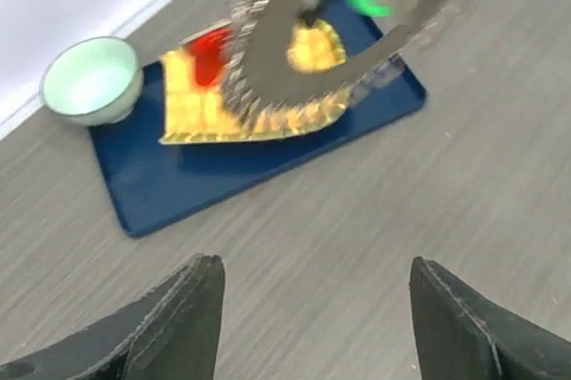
Q1. Could a parallel gripper set to 50 millimetres close around the pale green bowl? Return JSON.
A1. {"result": false}

